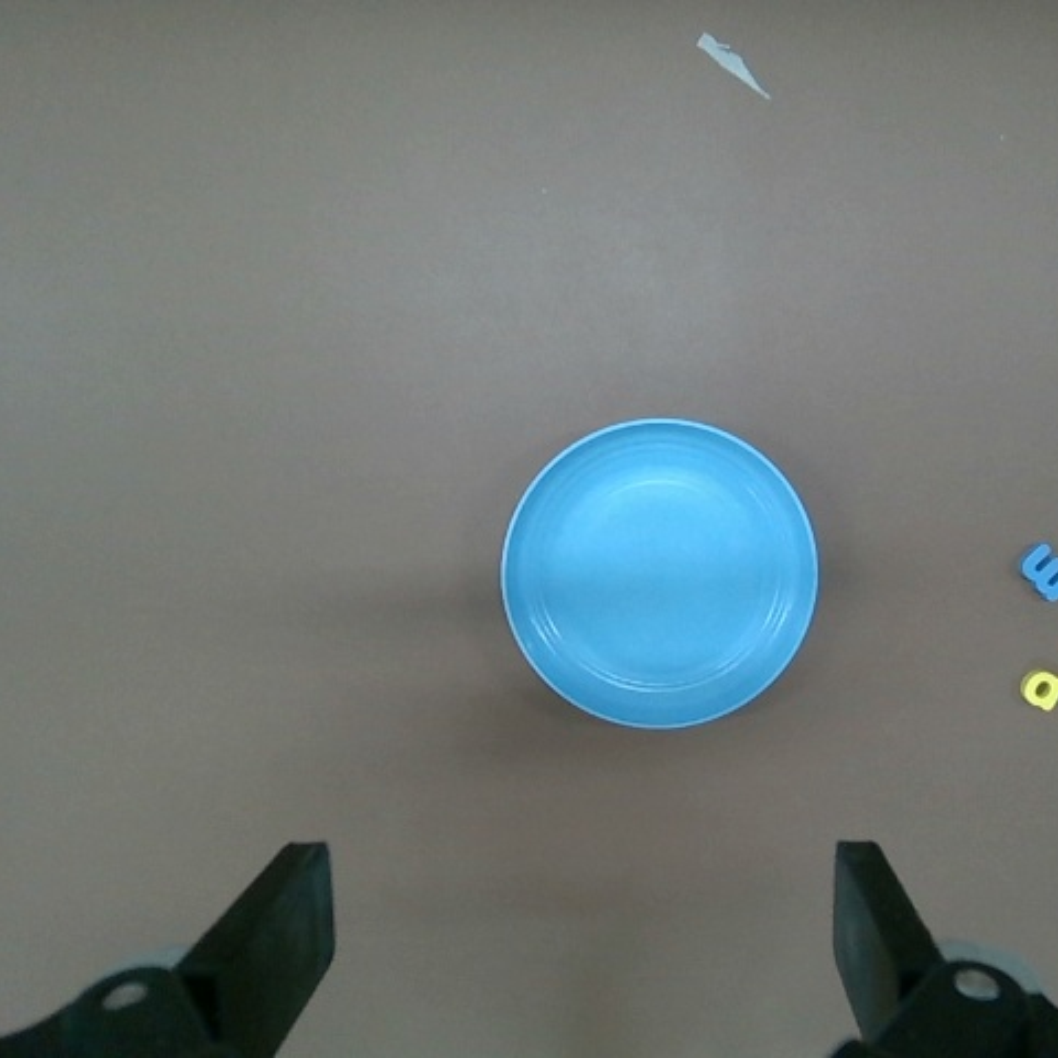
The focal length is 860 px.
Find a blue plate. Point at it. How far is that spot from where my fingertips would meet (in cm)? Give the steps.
Where the fingertips would meet: at (585, 861), depth: about 16.4 cm
Blue plate: at (660, 567), depth: about 55.3 cm
Ahead = object depth - fingertip depth = 55.3 - 16.4 = 38.9 cm
Right of the fingertips: about 2.4 cm
Down from the fingertips: about -4.4 cm
Straight-line distance = sqrt(ahead^2 + right^2 + down^2) = sqrt(38.9^2 + 2.4^2 + (-4.4)^2) = 39.2 cm
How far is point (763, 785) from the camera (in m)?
0.58
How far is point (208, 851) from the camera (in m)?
0.58
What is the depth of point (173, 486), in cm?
54.1
